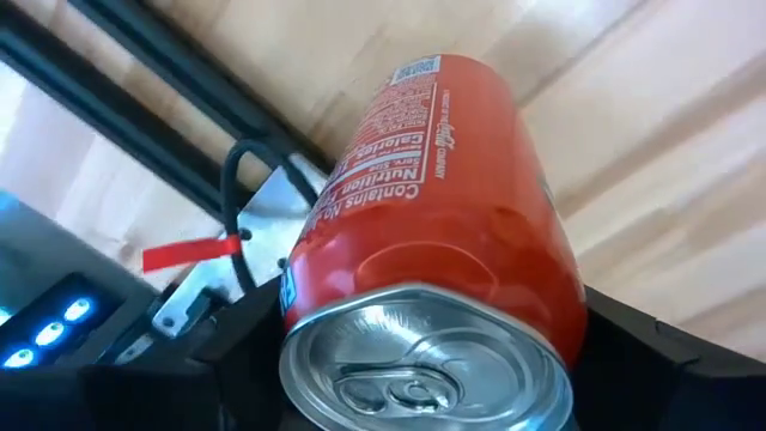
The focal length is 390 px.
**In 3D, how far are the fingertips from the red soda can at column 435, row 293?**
4.9 cm

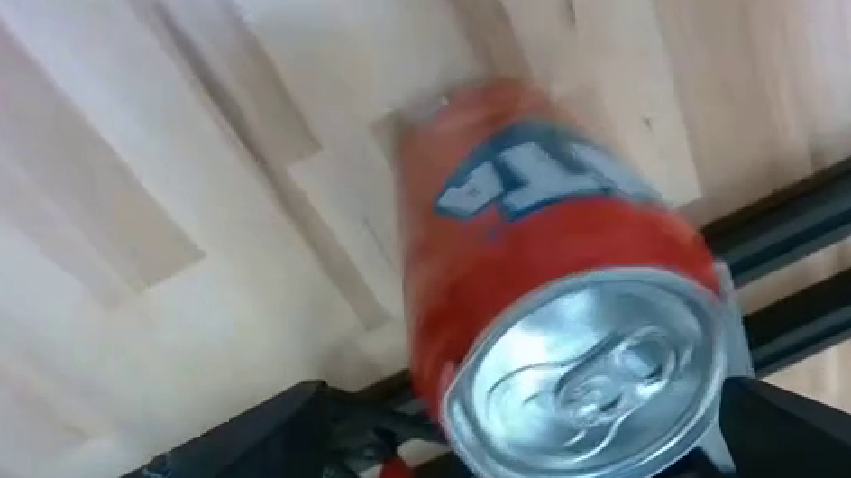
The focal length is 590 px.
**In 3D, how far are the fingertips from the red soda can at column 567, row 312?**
2.1 cm

